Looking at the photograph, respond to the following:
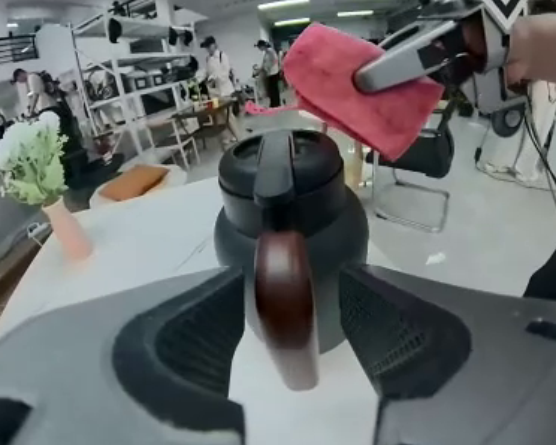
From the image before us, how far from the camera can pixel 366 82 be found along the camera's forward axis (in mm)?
164

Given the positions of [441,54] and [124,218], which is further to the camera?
[124,218]

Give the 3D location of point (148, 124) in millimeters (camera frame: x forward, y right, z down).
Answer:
(2084, -1416, -971)

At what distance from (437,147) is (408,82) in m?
1.09

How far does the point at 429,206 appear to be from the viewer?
1.49 m

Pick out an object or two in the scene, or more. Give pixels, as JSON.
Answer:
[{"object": "lid", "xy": [247, 167]}]

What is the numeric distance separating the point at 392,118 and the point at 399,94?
0.96 inches

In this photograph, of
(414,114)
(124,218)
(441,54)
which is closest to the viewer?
(441,54)

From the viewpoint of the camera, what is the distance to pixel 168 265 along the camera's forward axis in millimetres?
386

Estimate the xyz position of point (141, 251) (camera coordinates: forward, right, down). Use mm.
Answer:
(420, -264, 68)

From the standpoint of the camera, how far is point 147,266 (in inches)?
15.25

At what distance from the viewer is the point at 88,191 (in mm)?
1867

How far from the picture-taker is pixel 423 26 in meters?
0.14

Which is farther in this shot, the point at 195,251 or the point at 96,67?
the point at 96,67

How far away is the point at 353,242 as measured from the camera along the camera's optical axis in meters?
0.17

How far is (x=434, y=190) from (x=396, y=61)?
5.880 feet

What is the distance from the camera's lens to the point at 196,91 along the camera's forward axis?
2.57m

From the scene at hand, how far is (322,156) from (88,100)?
2.99 metres
